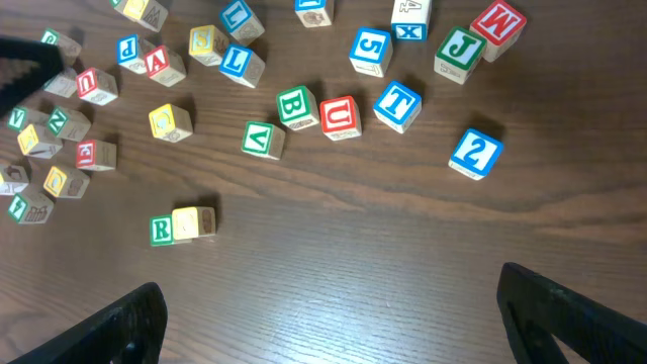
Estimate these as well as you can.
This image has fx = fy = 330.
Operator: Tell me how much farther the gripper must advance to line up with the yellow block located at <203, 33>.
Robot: 30.5 centimeters
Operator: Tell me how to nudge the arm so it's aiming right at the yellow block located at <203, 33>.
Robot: left 12.5 centimeters; up 6.9 centimeters
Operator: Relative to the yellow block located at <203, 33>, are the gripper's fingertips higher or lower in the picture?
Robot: lower
